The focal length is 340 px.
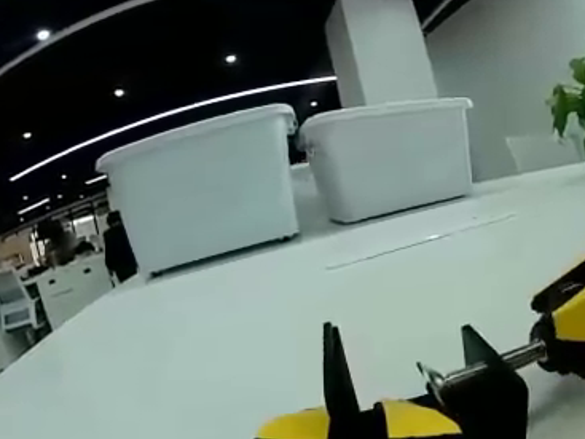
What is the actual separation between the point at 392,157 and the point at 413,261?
1.307ft

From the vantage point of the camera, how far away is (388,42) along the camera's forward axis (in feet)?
8.96

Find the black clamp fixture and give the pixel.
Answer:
(451, 411)

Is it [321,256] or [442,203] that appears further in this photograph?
[442,203]

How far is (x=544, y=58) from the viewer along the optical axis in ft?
6.92

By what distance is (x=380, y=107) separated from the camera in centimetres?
67.3

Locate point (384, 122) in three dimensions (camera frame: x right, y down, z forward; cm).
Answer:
(19.1, -21.0, 68.0)

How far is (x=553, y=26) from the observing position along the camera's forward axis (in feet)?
6.11

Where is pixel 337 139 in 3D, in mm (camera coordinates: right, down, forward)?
(89, -166, 682)

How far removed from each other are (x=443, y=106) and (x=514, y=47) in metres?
2.86

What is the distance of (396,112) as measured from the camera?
2.222ft

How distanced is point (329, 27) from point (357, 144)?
10.116ft

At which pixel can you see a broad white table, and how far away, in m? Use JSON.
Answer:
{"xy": [157, 379], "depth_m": 0.218}

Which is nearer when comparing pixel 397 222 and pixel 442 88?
pixel 397 222

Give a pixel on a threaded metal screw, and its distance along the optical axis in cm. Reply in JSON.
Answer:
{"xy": [483, 367], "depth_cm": 8.3}

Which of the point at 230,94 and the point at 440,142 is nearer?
the point at 440,142

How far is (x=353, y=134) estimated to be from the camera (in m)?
0.68

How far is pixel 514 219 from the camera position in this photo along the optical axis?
416 mm

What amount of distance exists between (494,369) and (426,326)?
0.12m

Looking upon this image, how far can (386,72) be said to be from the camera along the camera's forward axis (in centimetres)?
271.8
